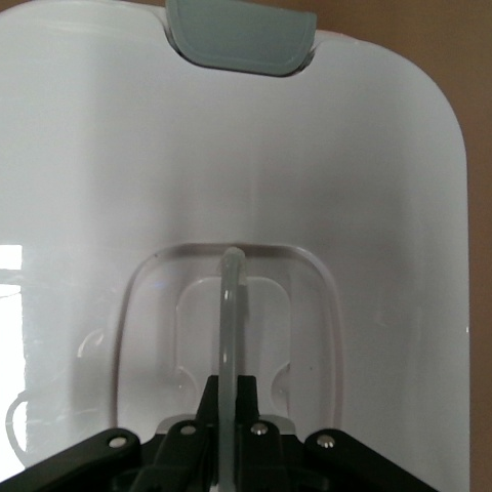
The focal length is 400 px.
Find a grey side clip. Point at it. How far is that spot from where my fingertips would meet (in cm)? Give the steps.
Where the fingertips would meet: pixel (231, 400), depth ≈ 16.4 cm
Grey side clip: pixel (227, 35), depth ≈ 19.1 cm
Ahead = object depth - fingertip depth = 19.1 - 16.4 = 2.7 cm
Right of the fingertips ≈ -0.4 cm
Down from the fingertips ≈ -16.6 cm
Straight-line distance = √(ahead² + right² + down²) = √(2.7² + (-0.4)² + (-16.6)²) = 16.8 cm
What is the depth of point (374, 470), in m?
0.10
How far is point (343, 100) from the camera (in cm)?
20.5
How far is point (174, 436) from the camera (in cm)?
11.5
